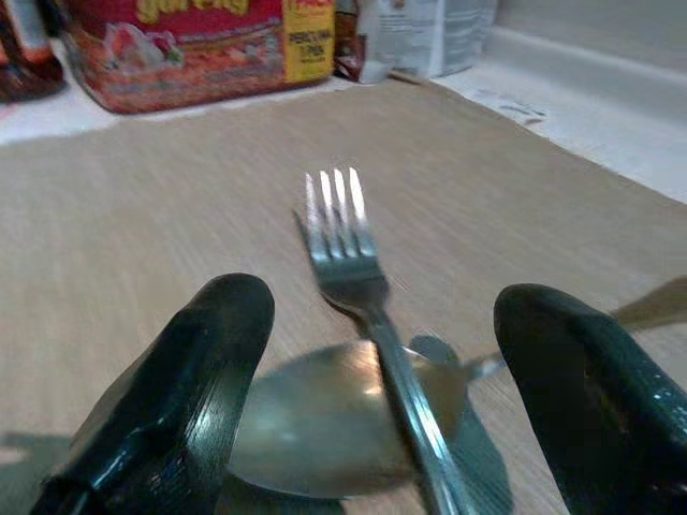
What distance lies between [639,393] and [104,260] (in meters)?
0.172

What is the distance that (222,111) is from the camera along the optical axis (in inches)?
11.42

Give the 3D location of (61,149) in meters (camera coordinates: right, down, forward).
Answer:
(-0.154, -0.058, 0.234)

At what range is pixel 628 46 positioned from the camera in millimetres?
344

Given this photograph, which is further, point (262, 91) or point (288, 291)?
point (262, 91)

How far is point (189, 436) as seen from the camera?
2.44 inches

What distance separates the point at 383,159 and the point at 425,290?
10.9cm

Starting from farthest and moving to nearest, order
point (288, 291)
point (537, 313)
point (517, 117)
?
point (517, 117)
point (288, 291)
point (537, 313)

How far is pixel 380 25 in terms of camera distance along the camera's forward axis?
1.104ft

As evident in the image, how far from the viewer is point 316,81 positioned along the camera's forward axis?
1.159 ft

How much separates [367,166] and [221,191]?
0.263 feet

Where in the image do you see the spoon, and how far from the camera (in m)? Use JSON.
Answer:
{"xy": [321, 414], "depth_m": 0.118}

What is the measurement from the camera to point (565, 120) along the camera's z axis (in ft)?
1.055

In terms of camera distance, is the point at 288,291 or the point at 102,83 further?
the point at 102,83

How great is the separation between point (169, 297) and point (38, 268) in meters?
0.053

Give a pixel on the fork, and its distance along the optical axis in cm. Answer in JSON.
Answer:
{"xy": [361, 280], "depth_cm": 16.6}

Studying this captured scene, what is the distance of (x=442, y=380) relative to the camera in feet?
0.418

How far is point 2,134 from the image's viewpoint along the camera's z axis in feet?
0.801

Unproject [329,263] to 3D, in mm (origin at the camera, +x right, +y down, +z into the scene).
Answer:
(-7, 2, 172)
